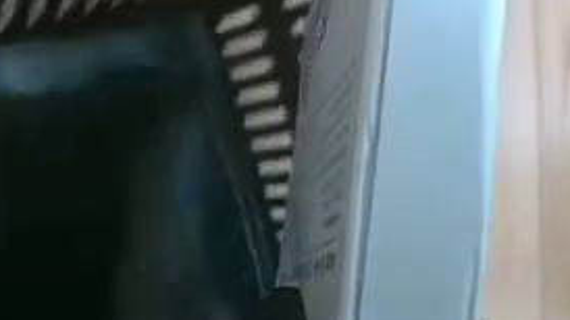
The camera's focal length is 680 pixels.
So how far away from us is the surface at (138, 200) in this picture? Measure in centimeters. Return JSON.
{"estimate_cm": 17.4}

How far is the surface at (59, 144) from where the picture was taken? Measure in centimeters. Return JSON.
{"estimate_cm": 16.2}

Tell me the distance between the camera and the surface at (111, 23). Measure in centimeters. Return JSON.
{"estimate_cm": 16.7}

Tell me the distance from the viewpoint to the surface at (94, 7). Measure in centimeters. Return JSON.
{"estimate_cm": 15.2}

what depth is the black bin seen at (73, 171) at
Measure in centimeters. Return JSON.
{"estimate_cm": 16.4}

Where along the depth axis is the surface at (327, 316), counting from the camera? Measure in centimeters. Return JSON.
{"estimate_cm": 7.0}

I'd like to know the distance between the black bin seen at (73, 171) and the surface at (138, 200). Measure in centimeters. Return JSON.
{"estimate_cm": 1.9}

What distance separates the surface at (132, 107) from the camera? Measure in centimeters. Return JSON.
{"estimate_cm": 17.4}

